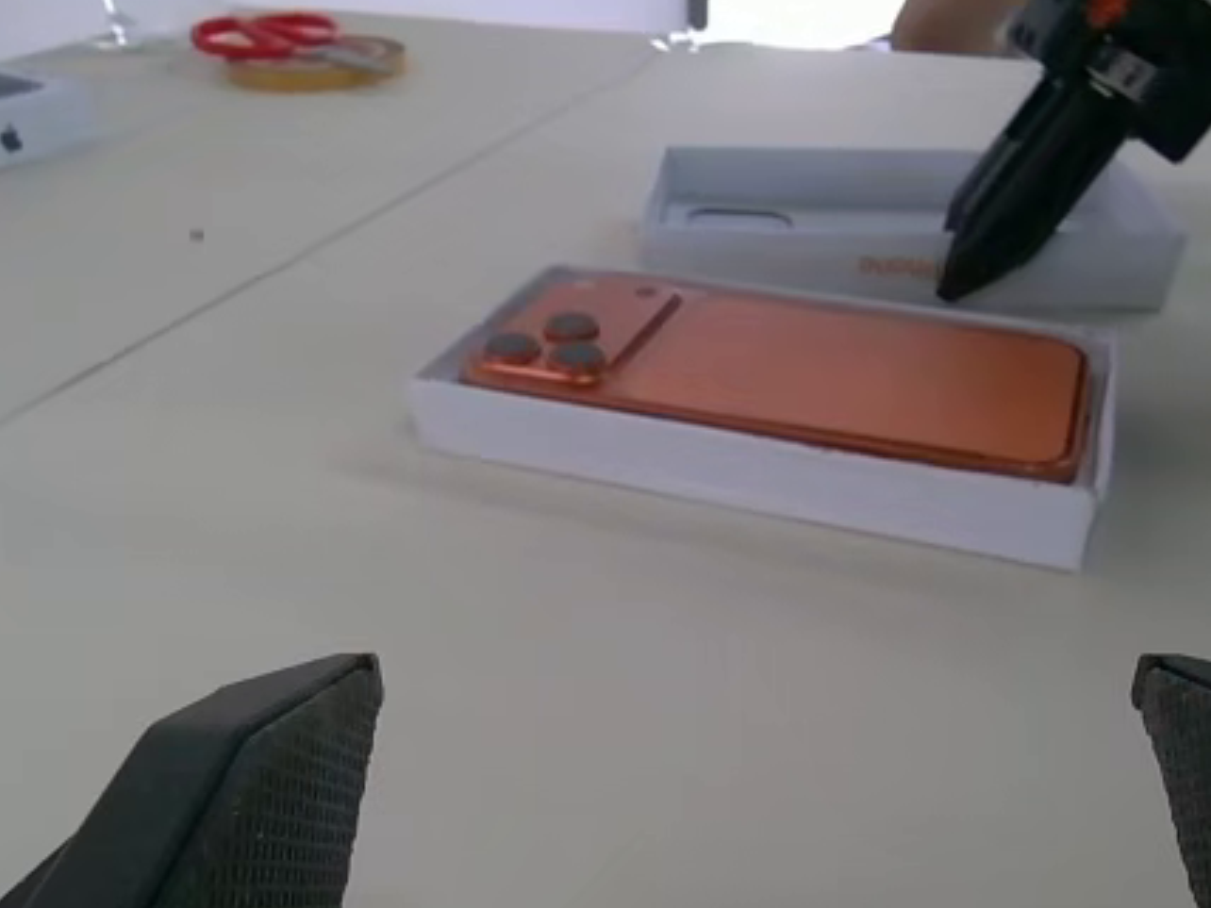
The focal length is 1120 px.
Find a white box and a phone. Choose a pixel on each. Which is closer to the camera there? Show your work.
White box: pixel (960, 510), depth ~ 25.4 cm
Phone: pixel (878, 383), depth ~ 28.3 cm
Depths: 25.4 < 28.3
Answer: white box
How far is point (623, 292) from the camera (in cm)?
32.7
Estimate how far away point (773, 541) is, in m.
0.263
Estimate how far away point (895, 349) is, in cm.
29.9
